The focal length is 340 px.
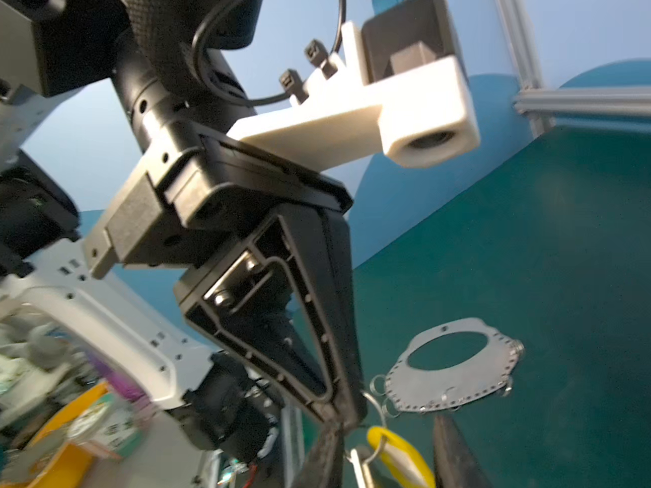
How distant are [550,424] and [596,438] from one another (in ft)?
0.13

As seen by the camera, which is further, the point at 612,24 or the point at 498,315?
the point at 612,24

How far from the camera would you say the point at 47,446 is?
779 millimetres

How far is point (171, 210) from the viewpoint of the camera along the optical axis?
11.7cm

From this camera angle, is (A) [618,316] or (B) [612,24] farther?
(B) [612,24]

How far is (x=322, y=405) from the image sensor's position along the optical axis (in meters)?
0.13

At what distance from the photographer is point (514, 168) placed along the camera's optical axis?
661 mm

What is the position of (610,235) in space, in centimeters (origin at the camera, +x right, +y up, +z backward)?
(38.3, 1.0, -39.6)

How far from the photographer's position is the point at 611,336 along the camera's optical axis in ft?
1.01

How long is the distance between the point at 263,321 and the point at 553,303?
0.38 meters

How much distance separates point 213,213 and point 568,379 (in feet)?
1.20

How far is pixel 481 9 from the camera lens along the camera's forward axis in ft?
2.09

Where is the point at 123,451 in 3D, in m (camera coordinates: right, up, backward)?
(-0.350, -0.347, -0.687)

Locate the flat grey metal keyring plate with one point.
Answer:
[447,386]

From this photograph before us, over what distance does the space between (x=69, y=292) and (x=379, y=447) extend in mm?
346

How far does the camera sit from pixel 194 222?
114mm

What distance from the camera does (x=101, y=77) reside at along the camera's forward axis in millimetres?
194

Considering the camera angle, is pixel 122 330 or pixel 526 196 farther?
pixel 526 196
